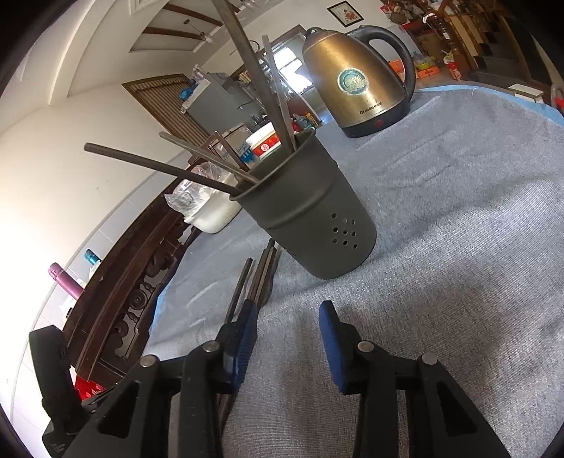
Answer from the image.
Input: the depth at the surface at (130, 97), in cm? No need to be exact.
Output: 168 centimetres
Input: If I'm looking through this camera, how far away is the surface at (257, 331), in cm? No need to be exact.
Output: 19 centimetres
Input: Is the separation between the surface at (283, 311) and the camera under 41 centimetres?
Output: Yes
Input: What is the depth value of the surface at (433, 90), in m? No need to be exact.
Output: 0.28 metres
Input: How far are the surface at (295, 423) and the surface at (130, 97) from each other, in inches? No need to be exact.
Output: 127 inches
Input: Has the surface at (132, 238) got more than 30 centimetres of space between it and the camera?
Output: Yes
